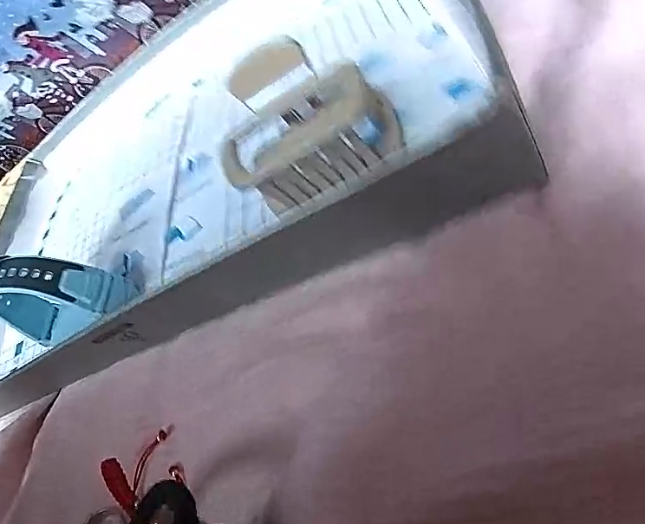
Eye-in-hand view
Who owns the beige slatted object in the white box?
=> Can't tell from the photo.
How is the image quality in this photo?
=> The photo is somewhat blurry, and the inside of the white box looks very bright and washed out.
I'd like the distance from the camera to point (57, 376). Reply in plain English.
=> Point (57, 376) has a depth from the camera of 23.1 cm.
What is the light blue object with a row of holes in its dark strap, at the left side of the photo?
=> Watch
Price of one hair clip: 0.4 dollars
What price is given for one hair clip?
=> 0.4 dollars
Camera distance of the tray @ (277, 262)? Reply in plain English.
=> The camera is separated from the tray @ (277, 262) by 17.3 cm.
